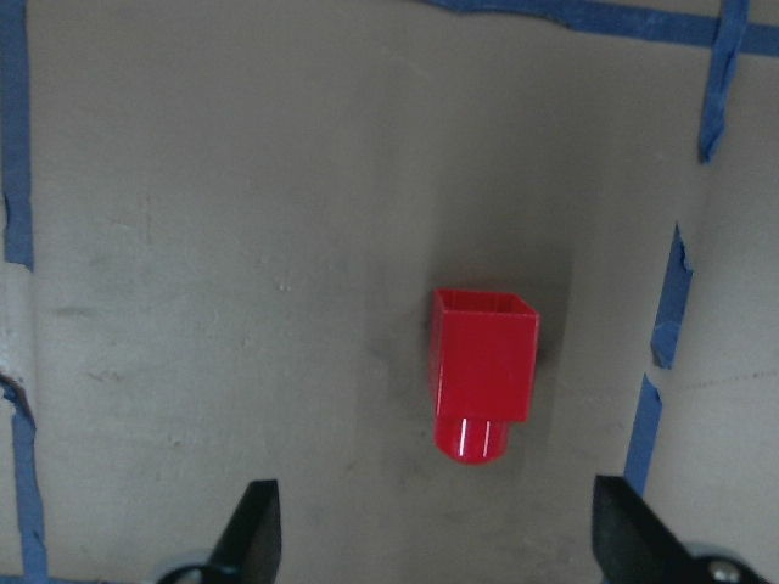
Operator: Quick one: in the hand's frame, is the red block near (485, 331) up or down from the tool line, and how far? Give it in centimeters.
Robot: Approximately 4.3 centimetres up.
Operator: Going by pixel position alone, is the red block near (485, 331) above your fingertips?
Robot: Yes.
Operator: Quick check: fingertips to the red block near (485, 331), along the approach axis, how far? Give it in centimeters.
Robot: About 2.3 centimetres along the axis.
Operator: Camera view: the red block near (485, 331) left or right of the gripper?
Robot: right
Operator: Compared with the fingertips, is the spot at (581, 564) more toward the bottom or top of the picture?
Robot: The spot at (581, 564) is closer to the bottom edge than the fingertips.
